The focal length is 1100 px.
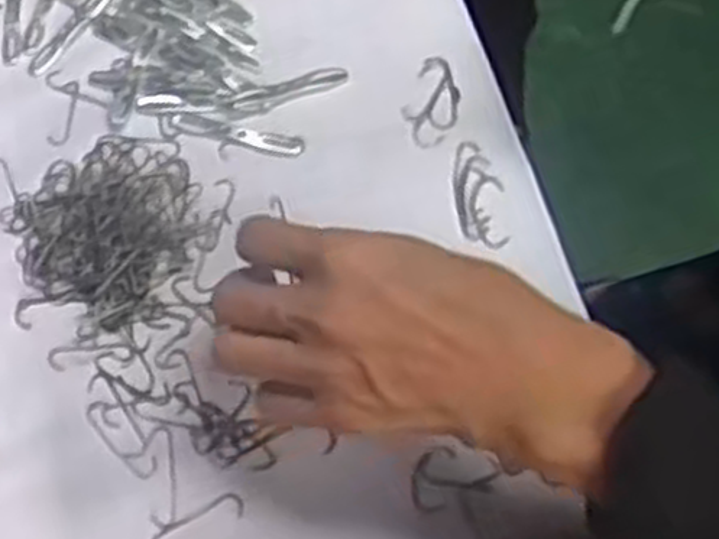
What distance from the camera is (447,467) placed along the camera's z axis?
50.7 cm

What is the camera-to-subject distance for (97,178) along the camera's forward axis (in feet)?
1.787

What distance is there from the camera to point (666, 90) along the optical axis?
4.987ft

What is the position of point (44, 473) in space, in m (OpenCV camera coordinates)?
(-0.140, 0.092, 0.485)

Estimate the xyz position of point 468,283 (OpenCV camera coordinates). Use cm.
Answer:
(3.5, 0.4, 41.0)

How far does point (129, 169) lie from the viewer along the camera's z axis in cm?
54.5

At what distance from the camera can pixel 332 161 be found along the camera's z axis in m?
0.579

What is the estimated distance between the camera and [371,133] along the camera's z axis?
0.589 meters

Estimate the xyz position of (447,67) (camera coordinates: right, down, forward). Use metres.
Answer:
(0.045, -0.110, 0.611)

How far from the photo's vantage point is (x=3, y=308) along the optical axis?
511mm

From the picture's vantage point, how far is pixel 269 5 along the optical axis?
2.018 feet

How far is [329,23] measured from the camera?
0.613 meters
